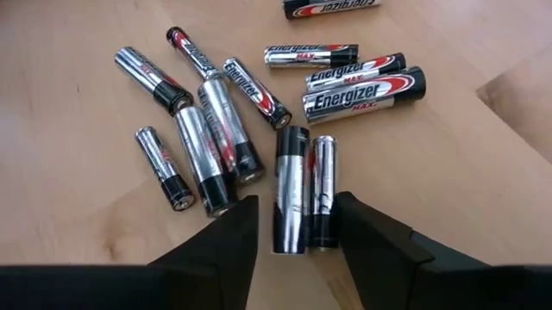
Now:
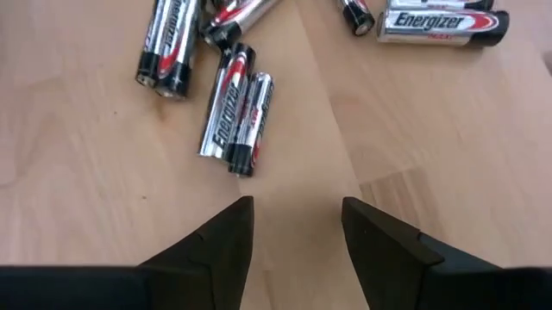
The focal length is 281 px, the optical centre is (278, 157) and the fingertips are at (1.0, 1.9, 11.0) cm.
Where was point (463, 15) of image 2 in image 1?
[378, 81]
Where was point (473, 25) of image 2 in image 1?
[390, 88]
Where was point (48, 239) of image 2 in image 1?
out of view
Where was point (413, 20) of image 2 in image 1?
[331, 99]
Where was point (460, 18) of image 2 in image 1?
[375, 86]
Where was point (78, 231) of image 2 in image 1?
out of view
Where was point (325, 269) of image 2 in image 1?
out of view
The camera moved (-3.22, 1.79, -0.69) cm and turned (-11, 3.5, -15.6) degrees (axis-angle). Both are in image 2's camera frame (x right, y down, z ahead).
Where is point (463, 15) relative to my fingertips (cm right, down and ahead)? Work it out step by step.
In image 1: (378, 81)
Lens distortion: small
Without the rotation = (378, 81) rotated by (11, -3.5, 15.6) degrees = (390, 52)
Disparity in x = 390 - 463 = -73 px
Pixels from centre = 390 - 278 = 112 px
Depth = (focal length × move right - pixels from centre × move ahead) / disparity = (281 × (-3.22) - 112 × (-0.69)) / (-73) = (-904.82 - (-77.28)) / (-73) = -827.54 / (-73) = 11.3 cm
Right of the camera ≈ 7.6 cm
Down from the camera ≈ -5.8 cm
Offset = (right, down, depth) - fingertips = (7.6, -5.8, 11.3) - (1.0, 1.9, 11.0) = (6.6, -7.7, 0.3) cm
Would the fingertips close on that exact spot? no
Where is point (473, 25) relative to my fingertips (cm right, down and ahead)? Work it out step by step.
In image 1: (390, 88)
Lens distortion: small
Without the rotation = (390, 88) rotated by (11, -3.5, 15.6) degrees = (399, 63)
Disparity in x = 399 - 473 = -74 px
Pixels from centre = 399 - 278 = 121 px
Depth = (focal length × move right - pixels from centre × move ahead) / disparity = (281 × (-3.22) - 121 × (-0.69)) / (-74) = (-904.82 - (-83.49)) / (-74) = -821.33 / (-74) = 11.1 cm
Right of the camera = (x - centre x) × depth / focal length = (473 - 278) × 11.1 / 281 = 7.7 cm
Down from the camera = (y - centre y) × depth / focal length = (25 - 157) × 11.1 / 281 = -5.2 cm
Offset = (right, down, depth) - fingertips = (7.7, -5.2, 11.1) - (1.0, 1.9, 11.0) = (6.7, -7.1, 0.1) cm
Would the fingertips close on that exact spot? no
